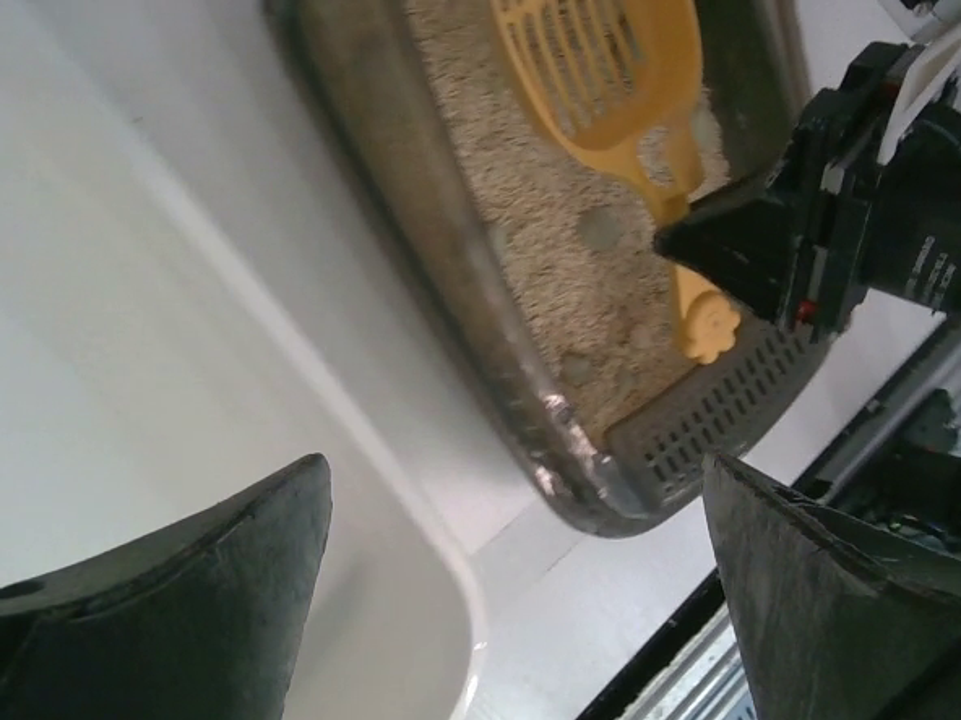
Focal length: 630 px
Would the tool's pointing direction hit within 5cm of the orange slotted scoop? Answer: yes
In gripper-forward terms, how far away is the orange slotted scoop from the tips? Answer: approximately 22.1cm
